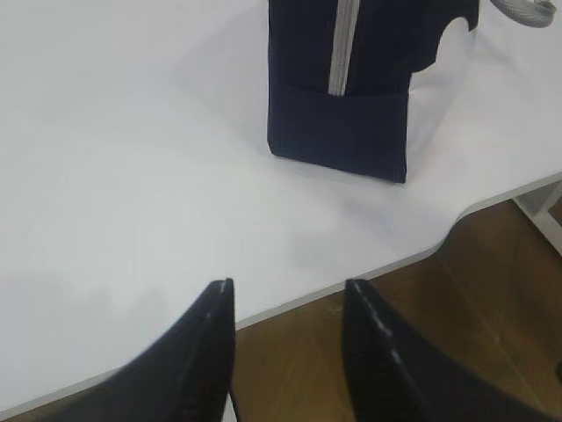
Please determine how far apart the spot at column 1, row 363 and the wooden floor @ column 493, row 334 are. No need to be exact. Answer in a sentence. The distance separating the spot at column 1, row 363 and the wooden floor @ column 493, row 334 is roughly 113cm.
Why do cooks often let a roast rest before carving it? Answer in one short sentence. Resting helps the meat keep its juices when it is cut.
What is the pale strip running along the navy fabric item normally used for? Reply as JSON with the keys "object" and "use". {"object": "zipper", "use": "opening and closing a fabric item"}
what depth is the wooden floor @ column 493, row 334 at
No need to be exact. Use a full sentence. The camera's distance to the wooden floor @ column 493, row 334 comes out to 113cm.
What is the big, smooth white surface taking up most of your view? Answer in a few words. A white tabletop
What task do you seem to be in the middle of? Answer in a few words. Probably handling a dark cloth item
